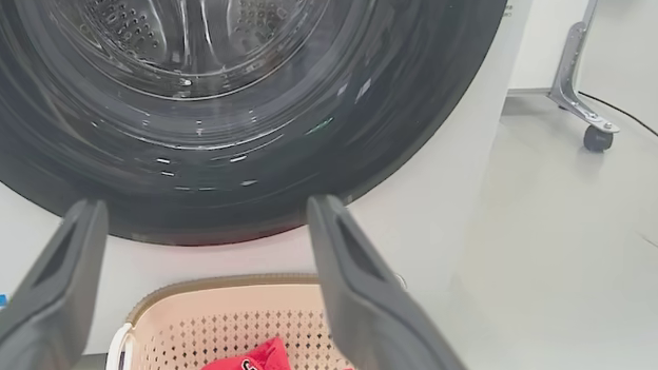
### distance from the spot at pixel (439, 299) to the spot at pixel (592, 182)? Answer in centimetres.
56.2 centimetres or so.

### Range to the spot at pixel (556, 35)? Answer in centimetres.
Maybe 118.8 centimetres.

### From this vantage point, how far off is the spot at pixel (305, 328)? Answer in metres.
The spot at pixel (305, 328) sits about 0.582 metres away.

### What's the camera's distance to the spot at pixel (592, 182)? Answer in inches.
42.3 inches or so.

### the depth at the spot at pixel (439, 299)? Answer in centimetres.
Depth: 65.4 centimetres.

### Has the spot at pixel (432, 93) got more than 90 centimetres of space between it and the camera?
no

